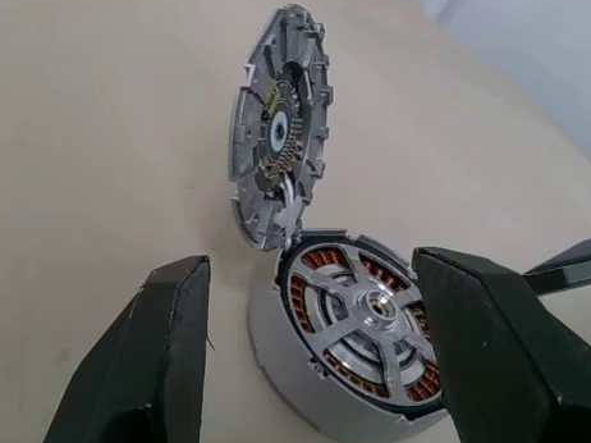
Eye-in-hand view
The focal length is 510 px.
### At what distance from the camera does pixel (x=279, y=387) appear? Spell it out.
One hundred seventy-six millimetres

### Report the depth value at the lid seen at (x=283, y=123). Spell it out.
One hundred eighty-four millimetres

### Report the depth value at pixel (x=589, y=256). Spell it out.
Two hundred nine millimetres

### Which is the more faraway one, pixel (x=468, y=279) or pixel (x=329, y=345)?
Pixel (x=329, y=345)

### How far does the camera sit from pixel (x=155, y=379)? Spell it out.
Sixty-four millimetres

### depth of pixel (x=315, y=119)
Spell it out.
Two hundred four millimetres

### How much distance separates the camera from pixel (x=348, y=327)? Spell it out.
One hundred eighty-four millimetres

